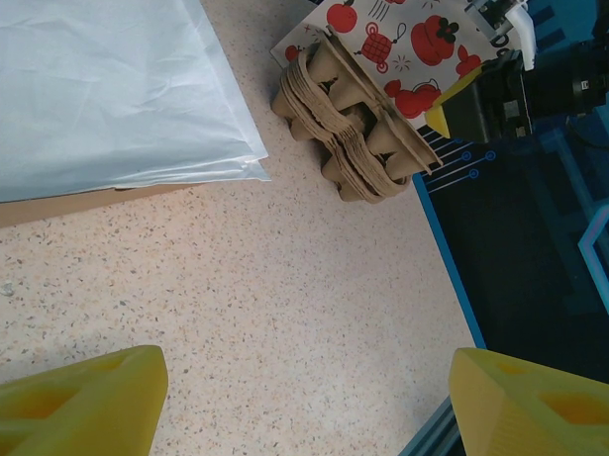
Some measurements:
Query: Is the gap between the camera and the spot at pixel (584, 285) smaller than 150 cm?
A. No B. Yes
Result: B
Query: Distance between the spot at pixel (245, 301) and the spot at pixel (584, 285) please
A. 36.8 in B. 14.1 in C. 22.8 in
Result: C
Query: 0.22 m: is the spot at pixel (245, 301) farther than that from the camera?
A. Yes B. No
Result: A
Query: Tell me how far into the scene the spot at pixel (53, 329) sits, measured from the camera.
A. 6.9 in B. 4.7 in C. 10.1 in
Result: C
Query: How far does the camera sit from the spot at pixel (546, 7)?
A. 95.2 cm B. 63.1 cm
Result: B
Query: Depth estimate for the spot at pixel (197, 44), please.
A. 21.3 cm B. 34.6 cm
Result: B
